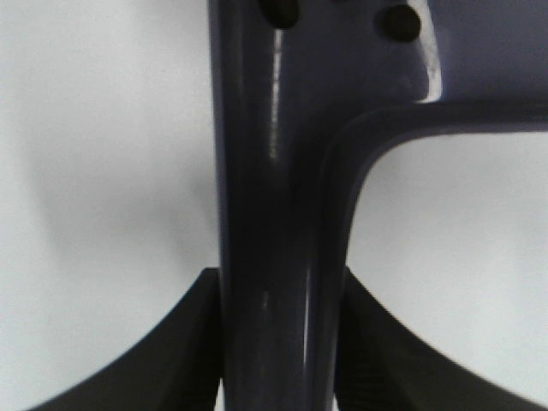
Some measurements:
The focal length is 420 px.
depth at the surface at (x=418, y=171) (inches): 5.9
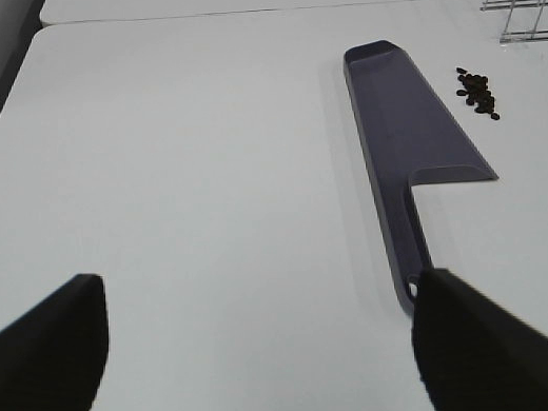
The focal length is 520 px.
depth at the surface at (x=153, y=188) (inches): 18.9
